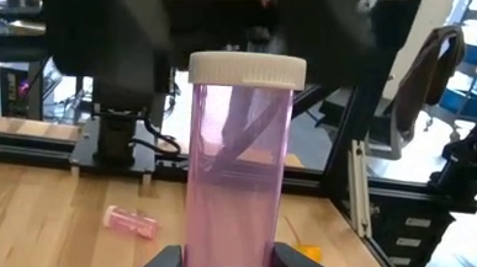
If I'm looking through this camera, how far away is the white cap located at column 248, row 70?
82 millimeters
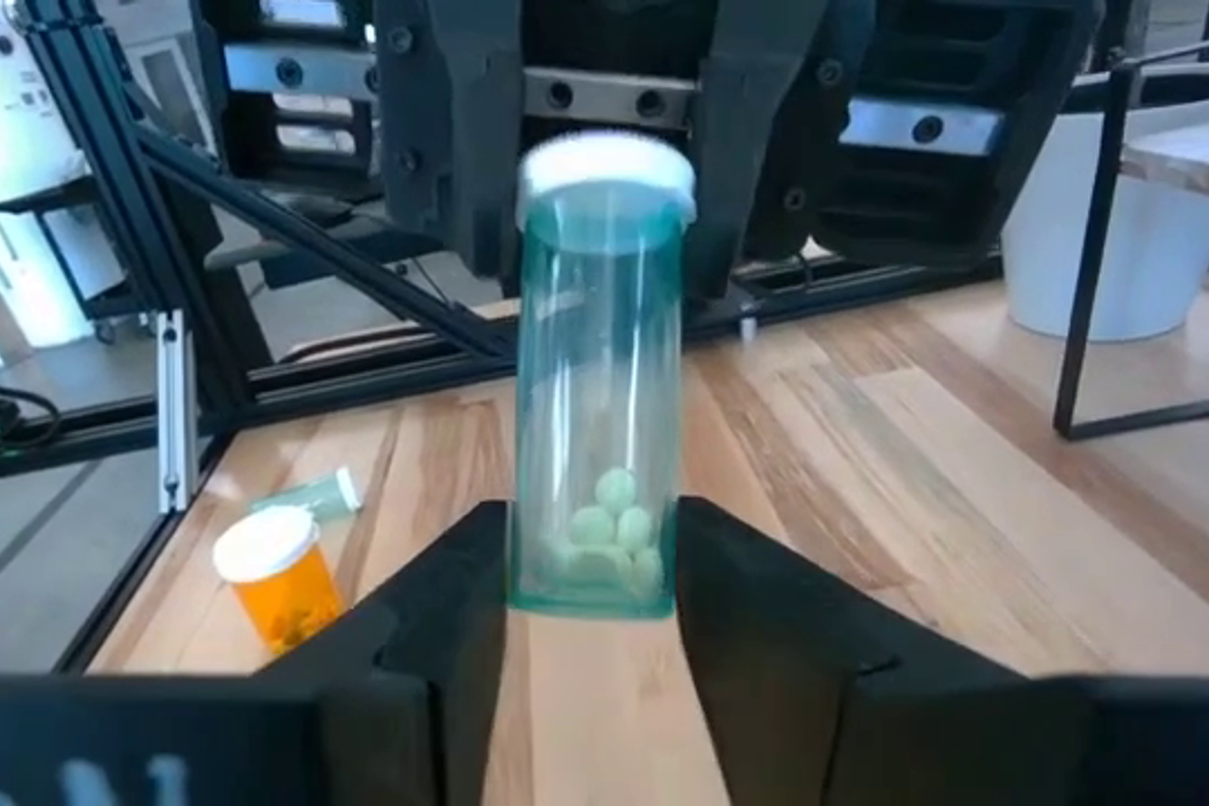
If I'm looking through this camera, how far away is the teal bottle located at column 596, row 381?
102 millimeters
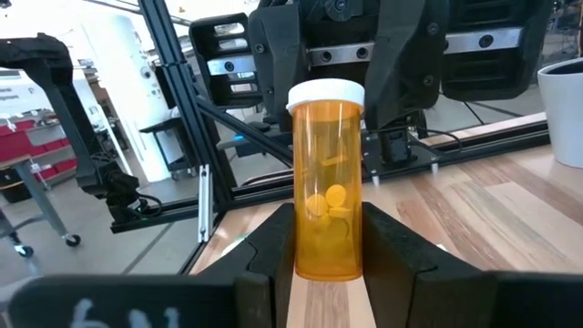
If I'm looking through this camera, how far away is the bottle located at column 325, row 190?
93 millimeters
